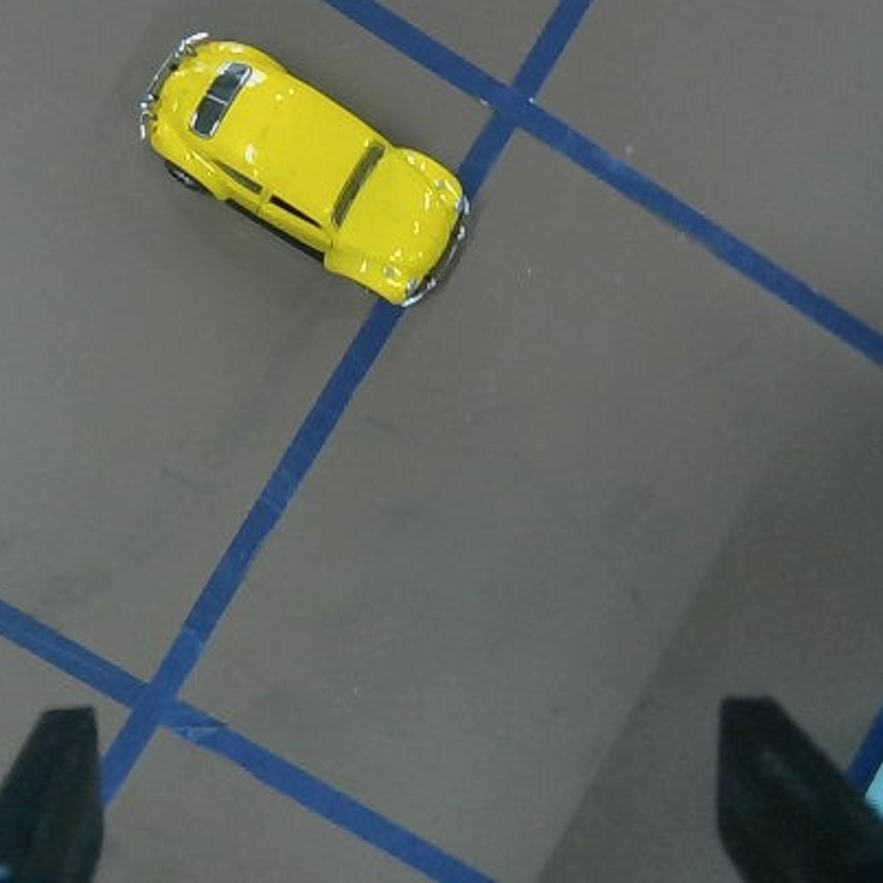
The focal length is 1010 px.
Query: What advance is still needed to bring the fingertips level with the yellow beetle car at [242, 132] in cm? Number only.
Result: 16.3
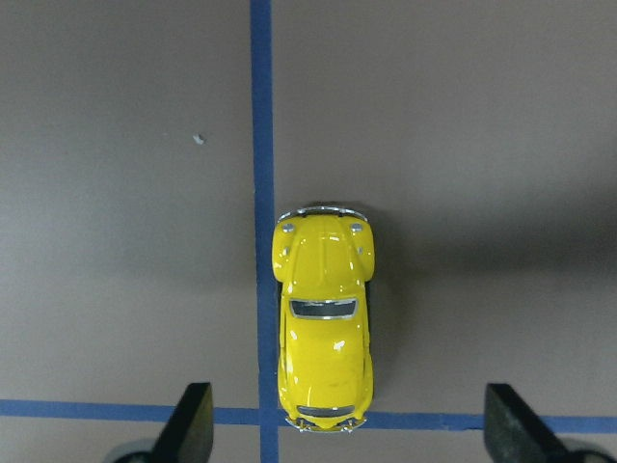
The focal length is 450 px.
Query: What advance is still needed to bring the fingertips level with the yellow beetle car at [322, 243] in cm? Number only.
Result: 3.9
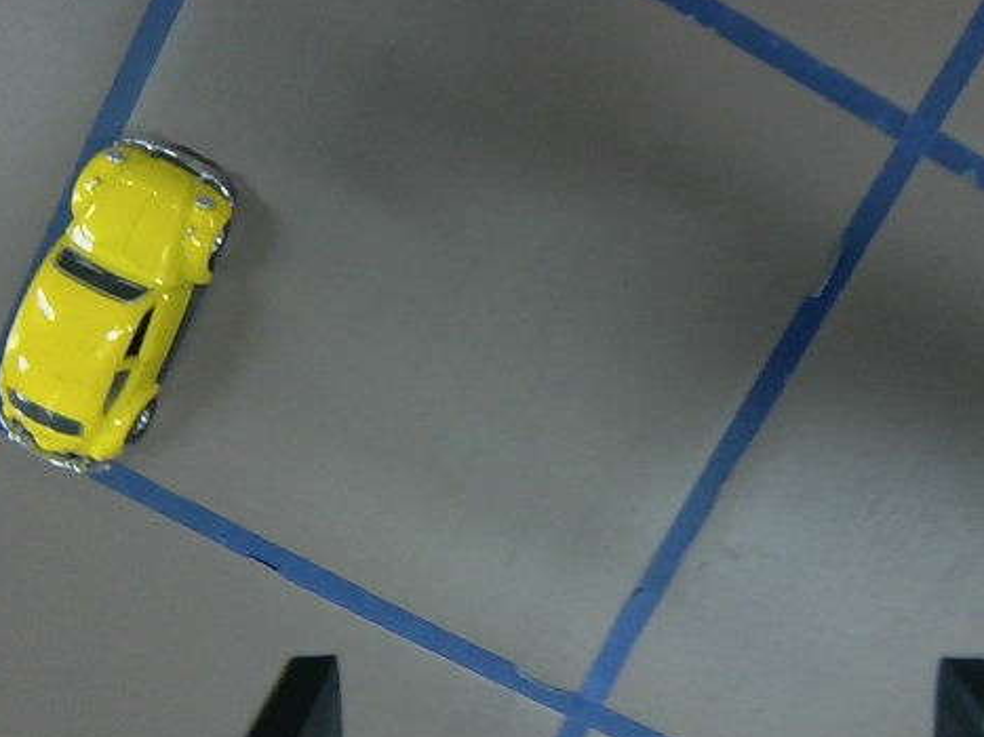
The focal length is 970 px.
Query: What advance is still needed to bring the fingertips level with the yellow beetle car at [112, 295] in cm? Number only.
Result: 14.9
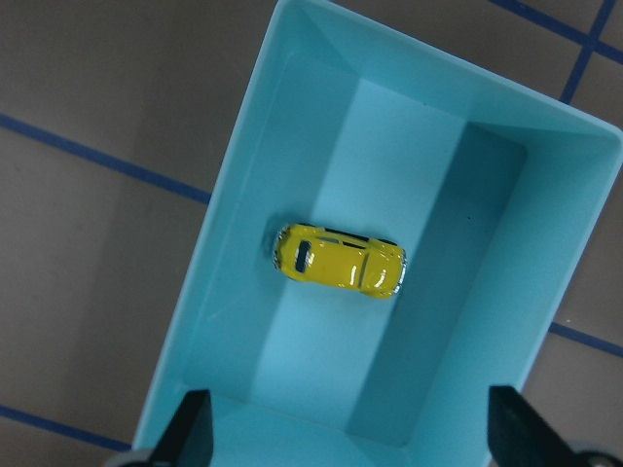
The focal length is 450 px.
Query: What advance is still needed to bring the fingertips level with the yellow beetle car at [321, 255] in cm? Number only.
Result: 19.9
